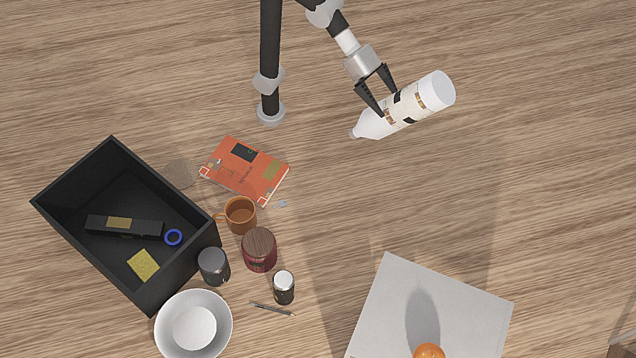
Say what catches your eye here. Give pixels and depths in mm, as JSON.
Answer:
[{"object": "mug", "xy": [238, 214], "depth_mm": 1555}, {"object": "can", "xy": [214, 266], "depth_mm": 1368}, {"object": "sponge", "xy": [143, 265], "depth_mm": 1448}]

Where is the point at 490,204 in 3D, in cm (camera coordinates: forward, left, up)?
(160.4, -49.5, -7.2)

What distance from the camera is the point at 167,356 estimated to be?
4.421 feet

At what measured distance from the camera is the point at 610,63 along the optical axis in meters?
1.881

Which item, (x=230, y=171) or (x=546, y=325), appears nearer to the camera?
(x=546, y=325)

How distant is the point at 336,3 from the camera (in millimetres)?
1328

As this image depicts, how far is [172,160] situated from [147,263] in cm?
32.6

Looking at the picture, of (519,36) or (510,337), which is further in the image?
(519,36)

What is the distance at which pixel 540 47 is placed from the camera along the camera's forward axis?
190.5 centimetres

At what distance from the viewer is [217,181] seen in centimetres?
157.7

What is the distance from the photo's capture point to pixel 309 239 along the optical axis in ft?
5.020

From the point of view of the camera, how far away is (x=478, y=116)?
1.754m

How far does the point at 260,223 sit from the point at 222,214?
0.386 feet

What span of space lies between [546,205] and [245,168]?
2.866 ft

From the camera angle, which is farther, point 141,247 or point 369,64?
point 141,247

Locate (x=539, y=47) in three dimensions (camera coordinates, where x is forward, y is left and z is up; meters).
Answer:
(1.903, -0.757, 0.447)

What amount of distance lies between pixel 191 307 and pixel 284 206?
0.373 m

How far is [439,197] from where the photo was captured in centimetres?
160.8
